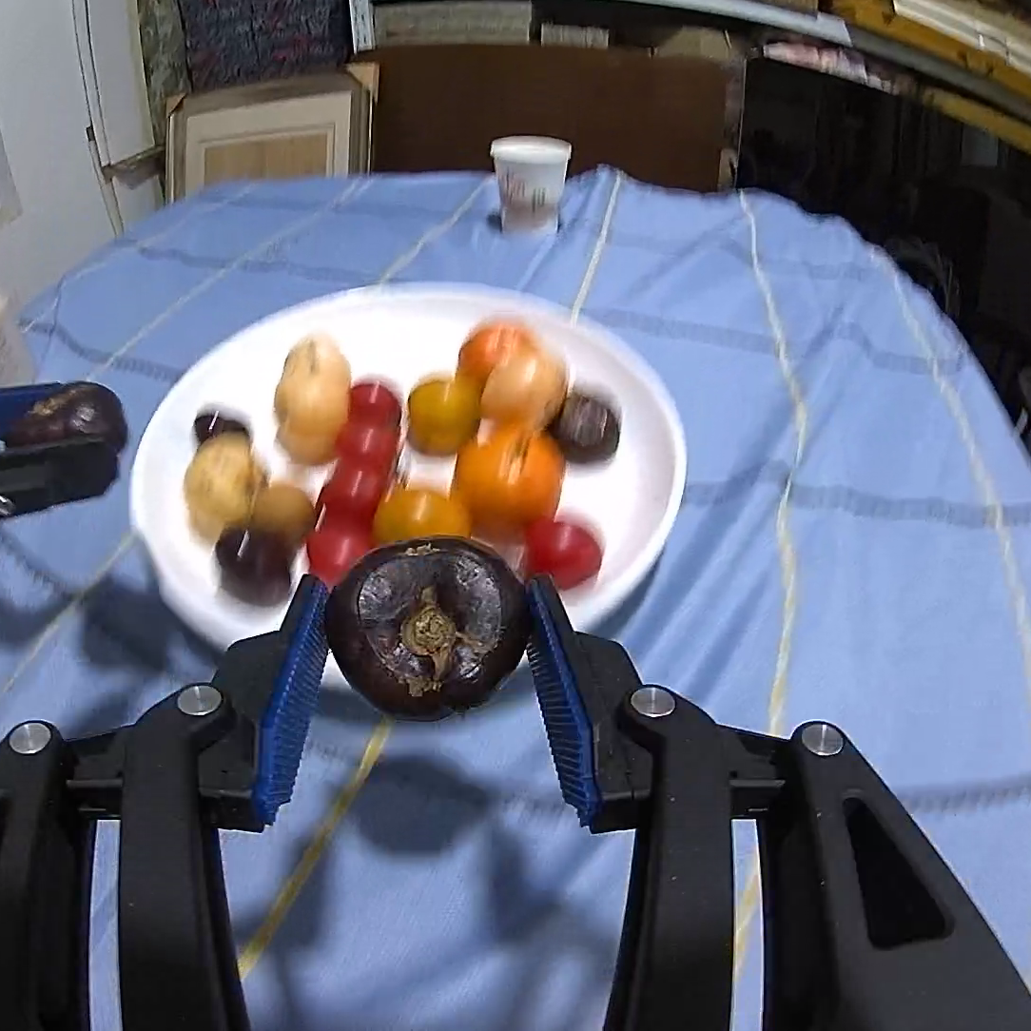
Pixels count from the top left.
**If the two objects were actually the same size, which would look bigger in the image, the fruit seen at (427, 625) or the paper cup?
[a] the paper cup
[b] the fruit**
[b]

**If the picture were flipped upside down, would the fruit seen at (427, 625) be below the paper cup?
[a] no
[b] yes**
[a]

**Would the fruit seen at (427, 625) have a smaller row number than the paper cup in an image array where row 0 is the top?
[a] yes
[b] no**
[b]

